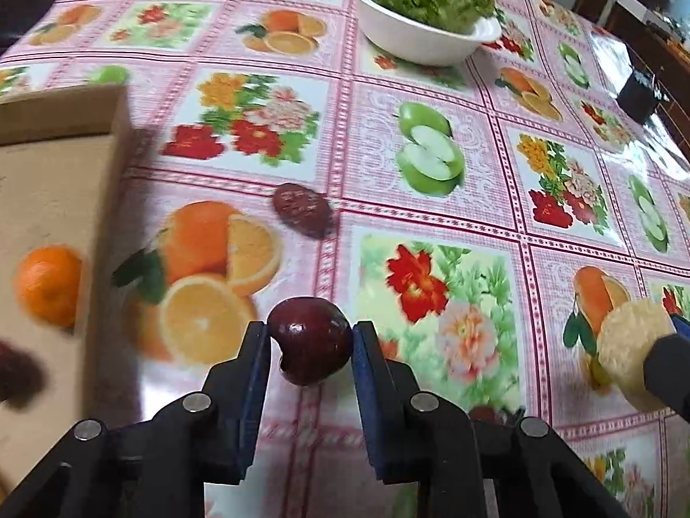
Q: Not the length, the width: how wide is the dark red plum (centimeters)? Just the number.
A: 2.4
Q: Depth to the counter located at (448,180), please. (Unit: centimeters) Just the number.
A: 22.2
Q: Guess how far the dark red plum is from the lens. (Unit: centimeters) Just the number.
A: 11.5
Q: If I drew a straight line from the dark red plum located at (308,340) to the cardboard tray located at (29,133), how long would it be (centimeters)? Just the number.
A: 23.4
